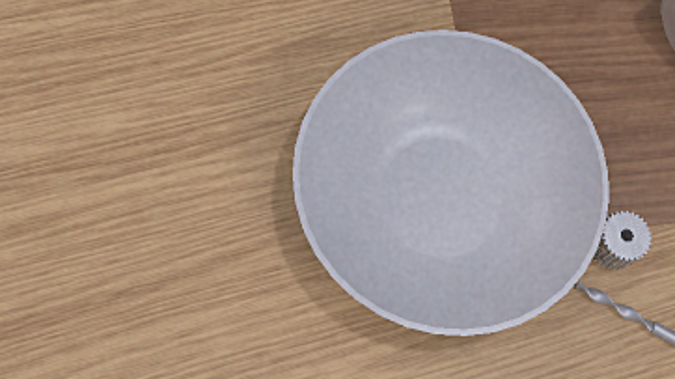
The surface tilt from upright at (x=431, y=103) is 54 degrees.
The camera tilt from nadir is 18 degrees.
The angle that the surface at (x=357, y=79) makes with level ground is 61 degrees.
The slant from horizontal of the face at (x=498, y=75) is 55 degrees.
